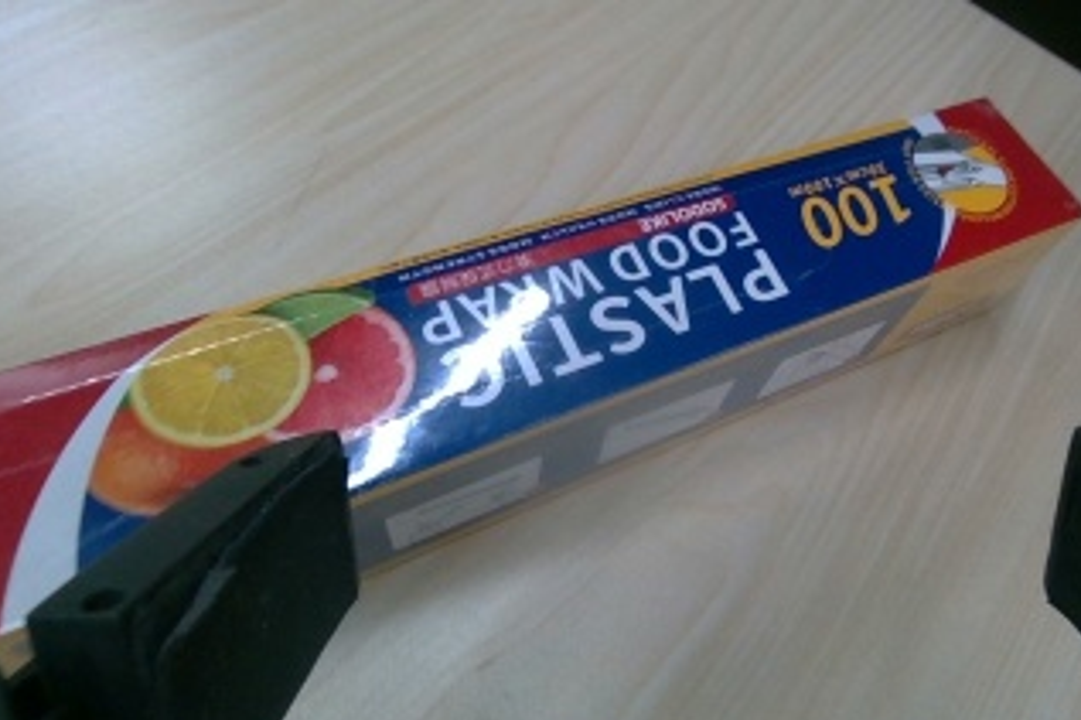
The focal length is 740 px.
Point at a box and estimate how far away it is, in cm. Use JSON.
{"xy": [499, 363], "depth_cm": 15.5}
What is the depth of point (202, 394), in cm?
14.0
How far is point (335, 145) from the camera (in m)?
0.240
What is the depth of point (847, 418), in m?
0.228
